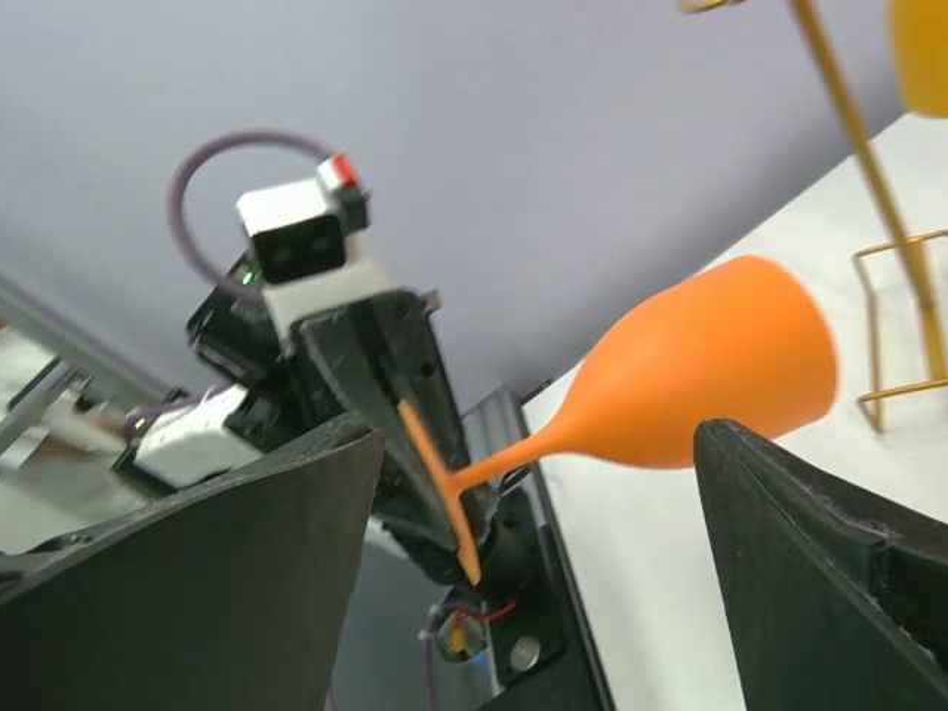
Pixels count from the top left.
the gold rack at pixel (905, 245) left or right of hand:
right
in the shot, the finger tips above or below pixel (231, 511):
above
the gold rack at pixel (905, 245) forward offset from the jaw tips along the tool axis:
25.2 cm
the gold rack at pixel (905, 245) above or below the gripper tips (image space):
above
